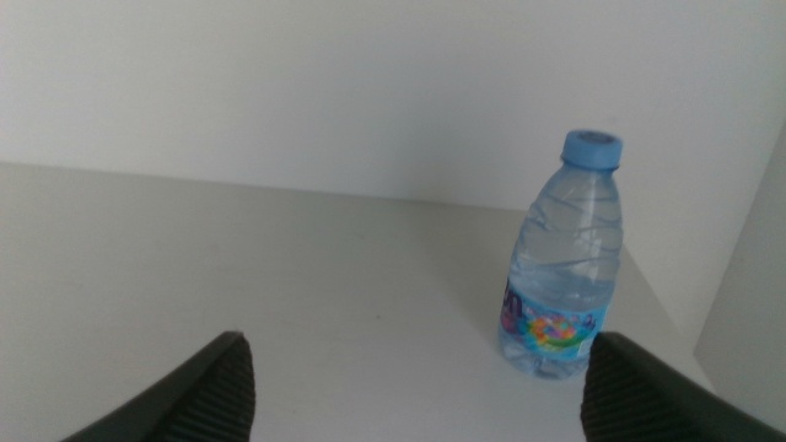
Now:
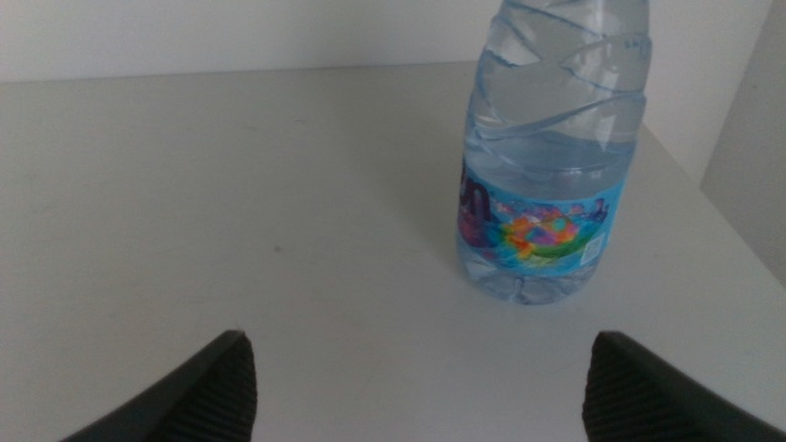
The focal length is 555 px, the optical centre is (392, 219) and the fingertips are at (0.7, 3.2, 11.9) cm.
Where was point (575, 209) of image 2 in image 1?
[573, 318]
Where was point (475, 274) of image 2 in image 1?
[509, 353]
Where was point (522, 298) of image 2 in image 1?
[538, 374]
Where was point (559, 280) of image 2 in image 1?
[564, 366]
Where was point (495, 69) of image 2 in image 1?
[531, 230]
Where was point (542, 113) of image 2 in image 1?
[558, 259]
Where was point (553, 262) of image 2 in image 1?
[559, 349]
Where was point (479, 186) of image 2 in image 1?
[516, 295]
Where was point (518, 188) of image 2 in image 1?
[540, 300]
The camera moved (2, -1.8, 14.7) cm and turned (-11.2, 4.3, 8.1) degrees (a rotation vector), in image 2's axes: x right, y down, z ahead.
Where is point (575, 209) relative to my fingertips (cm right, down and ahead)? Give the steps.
In image 1: (573, 318)
Lens distortion: small
Without the rotation = (573, 318) rotated by (11.2, -4.3, -8.1) degrees = (530, 185)
Disparity in x = 530 − 575 = -45 px
Pixels from centre = 530 − 392 = 138 px
Depth = (focal length × move right − pixels from centre × move ahead) ÷ disparity = (555 × 2 − 138 × 14.7) ÷ (-45) = (1110 − 2028.6) ÷ (-45) = -918.6 ÷ (-45) = 20.4 cm
Right of the camera = (x − centre x) × depth ÷ focal length = (575 − 392) × 20.4 ÷ 555 = 6.7 cm
Down from the camera = (y − centre y) × depth ÷ focal length = (209 − 219) × 20.4 ÷ 555 = -0.4 cm
Offset = (right, down, depth) − fingertips = (6.7, -0.4, 20.4) − (0.7, 3.2, 11.9) = (6.0, -3.6, 8.5) cm
Between the fingers? no
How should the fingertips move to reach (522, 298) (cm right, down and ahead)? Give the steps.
In image 1: (538, 374)
Lens distortion: small
Without the rotation = (538, 374) rotated by (11.2, -4.3, -8.1) degrees = (502, 242)
Disparity in y = 242 − 298 = -56 px
Pixels from centre = 242 − 219 = 23 px
Depth = (focal length × move down − pixels from centre × move ahead) ÷ disparity = (555 × (-1.8) − 23 × 14.7) ÷ (-56) = (-999 − 338.1) ÷ (-56) = -1337.1 ÷ (-56) = 23.9 cm
Right of the camera = (x − centre x) × depth ÷ focal length = (522 − 392) × 23.9 ÷ 555 = 5.6 cm
Down from the camera = (y − centre y) × depth ÷ focal length = (298 − 219) × 23.9 ÷ 555 = 3.4 cm
Offset = (right, down, depth) − fingertips = (5.6, 3.4, 23.9) − (0.7, 3.2, 11.9) = (4.9, 0.2, 12.0) cm
Between the fingers? no
